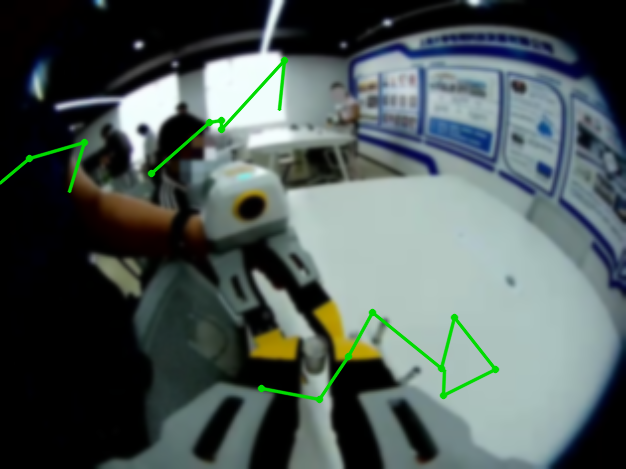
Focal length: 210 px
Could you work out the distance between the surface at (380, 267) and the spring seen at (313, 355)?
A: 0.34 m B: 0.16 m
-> A
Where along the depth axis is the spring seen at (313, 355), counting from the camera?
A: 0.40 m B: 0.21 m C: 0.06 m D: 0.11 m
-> D
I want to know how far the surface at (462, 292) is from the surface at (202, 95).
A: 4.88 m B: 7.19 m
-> A
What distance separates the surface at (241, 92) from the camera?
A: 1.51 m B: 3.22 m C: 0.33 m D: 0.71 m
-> B
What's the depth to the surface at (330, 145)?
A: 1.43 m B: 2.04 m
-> B
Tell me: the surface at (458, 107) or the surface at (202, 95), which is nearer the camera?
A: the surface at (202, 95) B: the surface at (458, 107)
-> B
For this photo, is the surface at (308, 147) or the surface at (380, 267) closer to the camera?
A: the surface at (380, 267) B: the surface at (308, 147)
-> A
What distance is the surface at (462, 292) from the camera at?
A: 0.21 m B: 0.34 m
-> B
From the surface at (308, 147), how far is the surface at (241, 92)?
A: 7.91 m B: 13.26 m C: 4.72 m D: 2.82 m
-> D
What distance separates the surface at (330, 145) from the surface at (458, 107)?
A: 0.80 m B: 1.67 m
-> B
